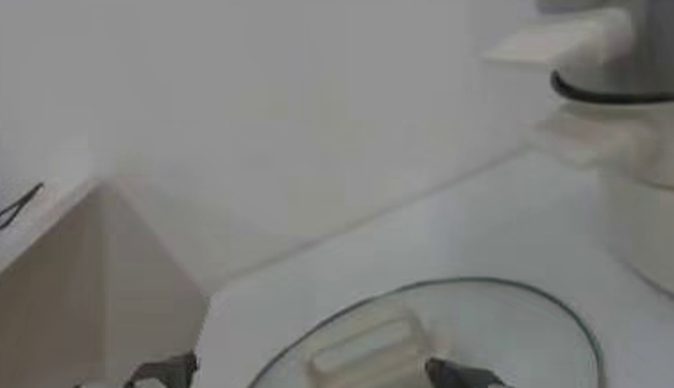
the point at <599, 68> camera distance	13.2 inches
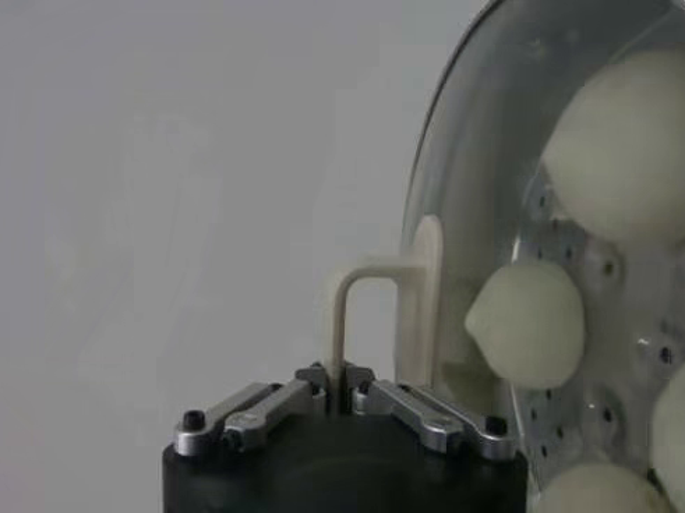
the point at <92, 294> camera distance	18.8 inches
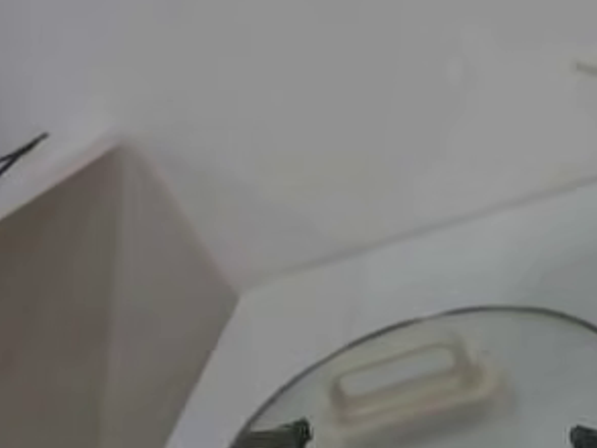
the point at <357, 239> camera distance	29.0 inches
